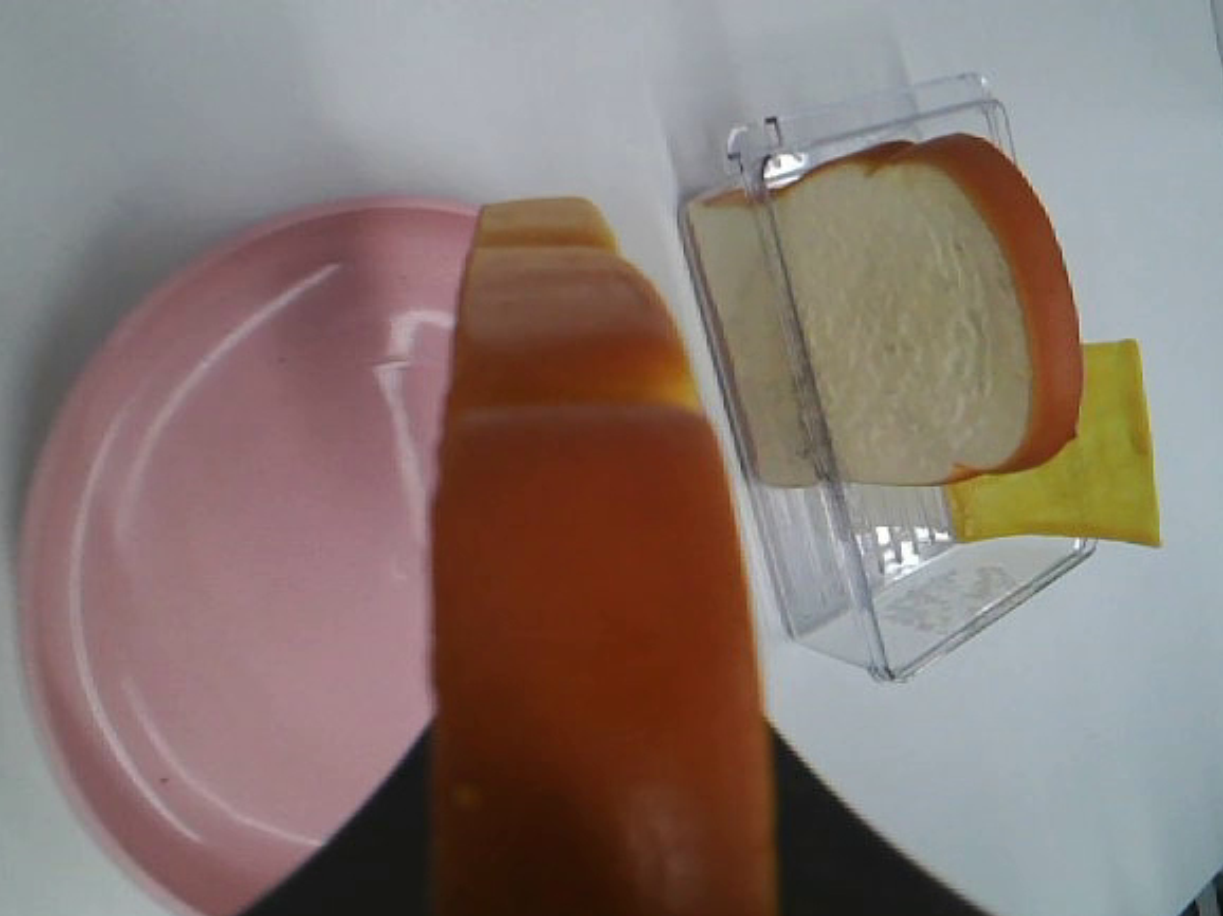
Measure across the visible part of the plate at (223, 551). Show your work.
Actual size ~ 17.0 cm
Edge pixels: (199, 913), (261, 227)
Size in pixels = sqrt((261 - 199)**2 + (913 - 227)**2) = 689 px
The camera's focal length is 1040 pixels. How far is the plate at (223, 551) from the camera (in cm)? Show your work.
Distance = focal length * actual size / size in pixels = 1040 * 17.0 / 689 = 25.7 cm
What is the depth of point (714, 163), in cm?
38.7
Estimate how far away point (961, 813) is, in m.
0.46
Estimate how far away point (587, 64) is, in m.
0.36
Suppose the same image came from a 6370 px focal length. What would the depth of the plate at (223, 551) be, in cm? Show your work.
Distance = focal length * actual size / size in pixels = 6370 * 17.0 / 689 = 157.2 cm
